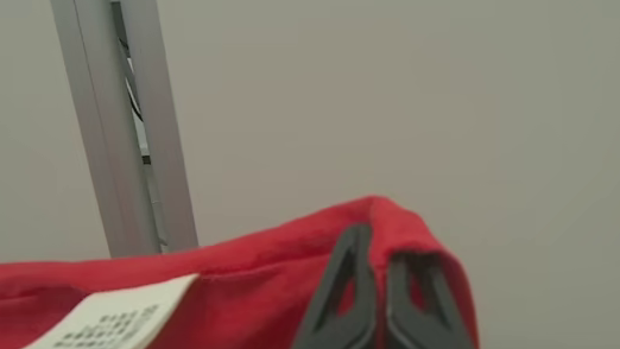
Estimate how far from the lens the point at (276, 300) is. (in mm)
135 mm.

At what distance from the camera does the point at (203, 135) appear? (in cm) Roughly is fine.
40 cm.

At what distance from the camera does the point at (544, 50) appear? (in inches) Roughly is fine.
13 in.

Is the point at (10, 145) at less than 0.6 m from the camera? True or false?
True.

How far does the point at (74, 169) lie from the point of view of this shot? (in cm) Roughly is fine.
43 cm.

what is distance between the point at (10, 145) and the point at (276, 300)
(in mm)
373 mm.

